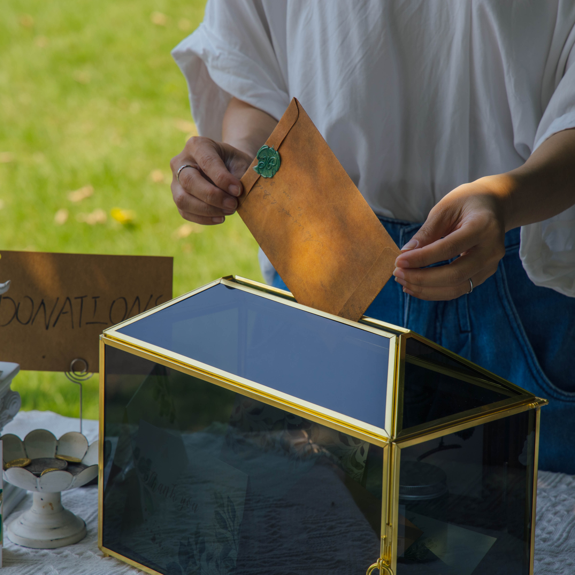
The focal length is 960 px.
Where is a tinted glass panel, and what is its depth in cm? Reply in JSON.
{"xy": [278, 348], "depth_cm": 71.2}
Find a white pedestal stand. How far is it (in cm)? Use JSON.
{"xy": [46, 524], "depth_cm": 78.8}
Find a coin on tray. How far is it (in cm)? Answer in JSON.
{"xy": [46, 465], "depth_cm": 81.5}
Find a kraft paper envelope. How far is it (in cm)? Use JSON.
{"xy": [315, 221], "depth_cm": 71.4}
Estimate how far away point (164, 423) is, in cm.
73.7
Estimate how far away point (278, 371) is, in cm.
68.9
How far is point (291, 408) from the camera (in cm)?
65.5
